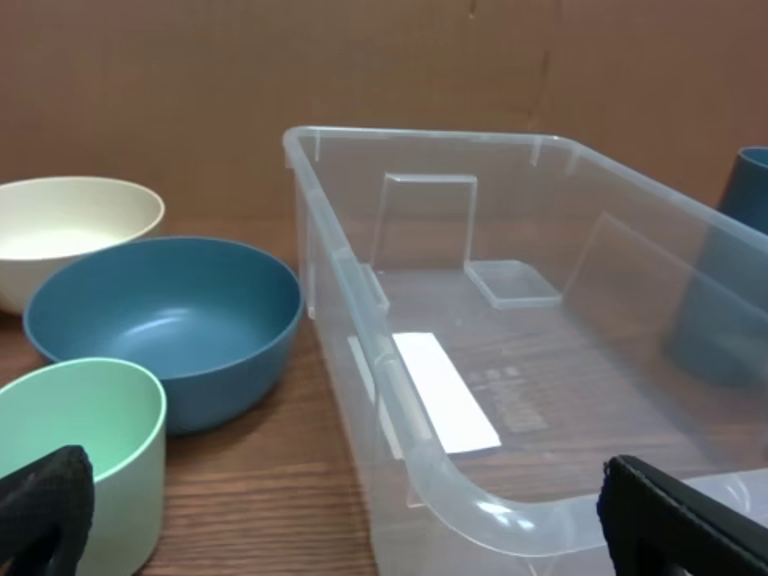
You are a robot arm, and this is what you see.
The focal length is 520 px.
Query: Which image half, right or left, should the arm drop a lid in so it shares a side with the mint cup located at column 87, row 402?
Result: left
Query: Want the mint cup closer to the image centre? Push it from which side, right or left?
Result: left
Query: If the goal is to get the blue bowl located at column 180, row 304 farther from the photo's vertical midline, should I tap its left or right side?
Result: right
